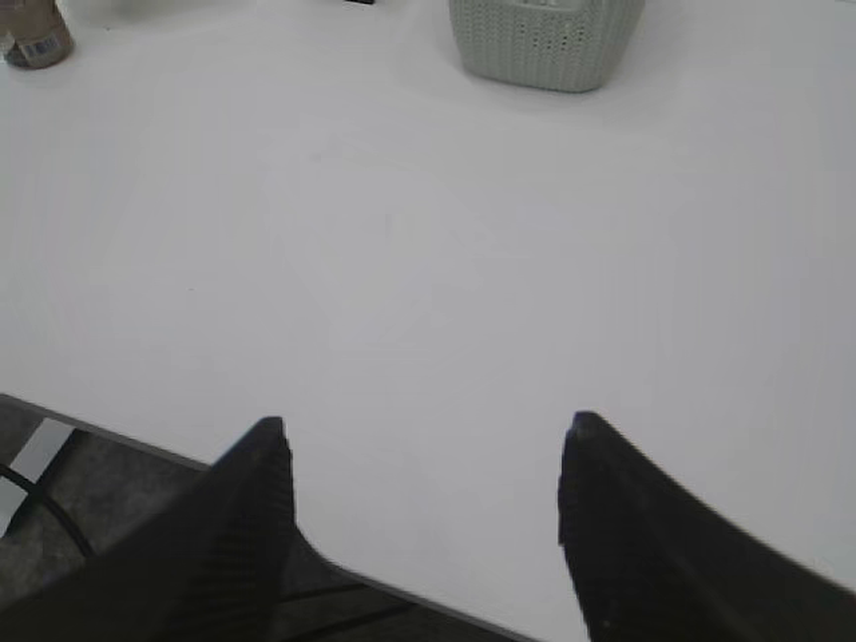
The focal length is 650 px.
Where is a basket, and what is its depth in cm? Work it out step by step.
Pixel: (542, 38)
Opposite edges: (456, 46), (626, 46)
Span in the image = 626 - 456 = 170 px
Physical span ≈ 12.9 cm
Depth = focal length × physical span / span in the image = 650 × 12.9 / 170 = 49.3 cm
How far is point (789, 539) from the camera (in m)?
0.31
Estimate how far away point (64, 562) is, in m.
1.07
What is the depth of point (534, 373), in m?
0.37
